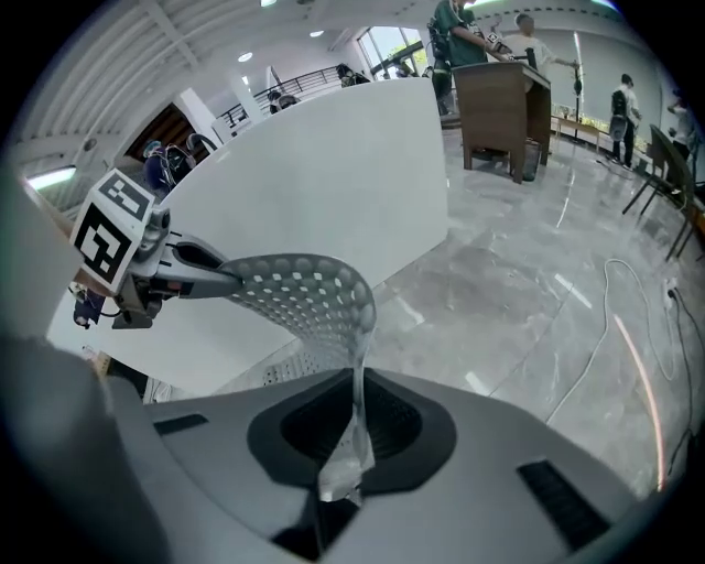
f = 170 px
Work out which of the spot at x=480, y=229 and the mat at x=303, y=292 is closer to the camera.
The mat at x=303, y=292

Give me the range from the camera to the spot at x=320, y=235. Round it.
Roughly 40 cm

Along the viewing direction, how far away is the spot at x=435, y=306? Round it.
Roughly 49 cm

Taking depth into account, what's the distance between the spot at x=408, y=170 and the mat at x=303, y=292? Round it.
Roughly 43 cm

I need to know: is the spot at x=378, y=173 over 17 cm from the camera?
Yes

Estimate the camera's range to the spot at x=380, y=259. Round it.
Roughly 55 cm

